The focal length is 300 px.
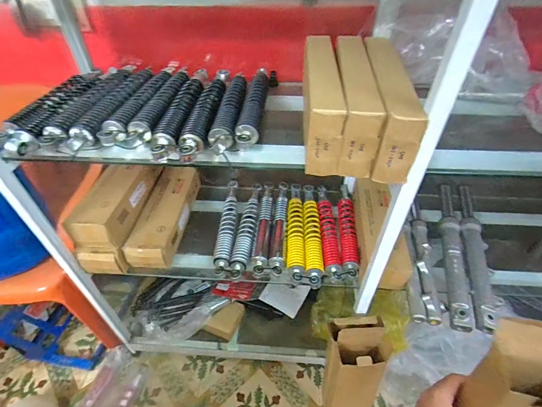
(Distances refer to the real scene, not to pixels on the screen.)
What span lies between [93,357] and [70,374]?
0.253 feet

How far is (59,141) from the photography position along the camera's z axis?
1.743 feet

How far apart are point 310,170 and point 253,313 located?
862mm

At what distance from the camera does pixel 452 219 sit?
2.723 feet

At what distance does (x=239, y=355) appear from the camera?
3.373 ft

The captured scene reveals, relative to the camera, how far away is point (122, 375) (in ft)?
3.408

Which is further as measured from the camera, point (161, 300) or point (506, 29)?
point (161, 300)

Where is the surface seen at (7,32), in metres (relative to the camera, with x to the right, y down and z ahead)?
(-0.629, -0.407, 0.725)

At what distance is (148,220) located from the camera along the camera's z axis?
80.5cm

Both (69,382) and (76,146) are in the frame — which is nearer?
(76,146)

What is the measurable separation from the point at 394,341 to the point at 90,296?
2.790ft

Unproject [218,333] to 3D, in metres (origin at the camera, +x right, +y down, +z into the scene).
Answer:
(-0.175, 0.439, 1.022)

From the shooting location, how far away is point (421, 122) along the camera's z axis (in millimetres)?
407

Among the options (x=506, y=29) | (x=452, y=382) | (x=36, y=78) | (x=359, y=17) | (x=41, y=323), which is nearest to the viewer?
(x=452, y=382)

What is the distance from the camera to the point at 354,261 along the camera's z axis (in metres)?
0.759

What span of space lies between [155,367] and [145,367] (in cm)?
3.6

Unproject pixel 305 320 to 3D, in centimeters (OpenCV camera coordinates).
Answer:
(11.7, 40.2, 104.8)

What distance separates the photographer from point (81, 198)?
77.1 centimetres

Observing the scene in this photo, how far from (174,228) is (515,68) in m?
0.831

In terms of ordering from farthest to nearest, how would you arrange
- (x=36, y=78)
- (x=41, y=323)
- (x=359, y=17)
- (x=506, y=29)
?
(x=41, y=323)
(x=36, y=78)
(x=359, y=17)
(x=506, y=29)

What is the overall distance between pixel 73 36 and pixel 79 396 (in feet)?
3.539

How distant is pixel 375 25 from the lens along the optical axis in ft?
2.241

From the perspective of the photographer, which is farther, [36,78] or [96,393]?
[96,393]
